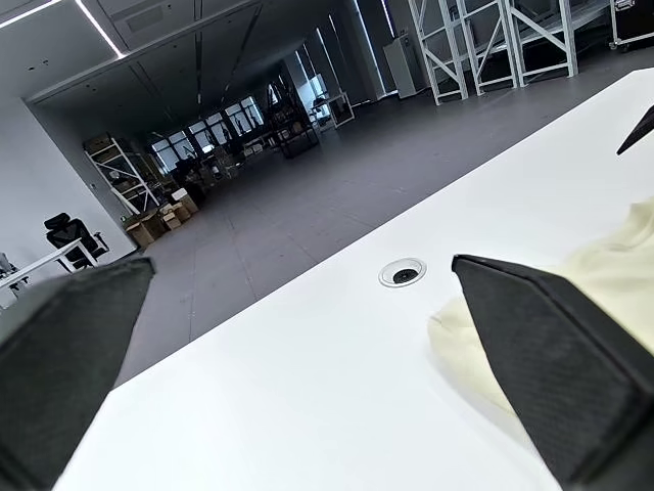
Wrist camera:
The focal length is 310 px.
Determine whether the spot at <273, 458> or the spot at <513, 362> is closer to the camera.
The spot at <513, 362>.
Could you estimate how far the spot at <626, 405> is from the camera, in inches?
2 inches.
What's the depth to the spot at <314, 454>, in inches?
11 inches.
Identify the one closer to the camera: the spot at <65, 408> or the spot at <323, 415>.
The spot at <65, 408>.
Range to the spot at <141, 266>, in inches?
4 inches.
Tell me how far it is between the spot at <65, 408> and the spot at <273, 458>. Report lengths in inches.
11 inches.
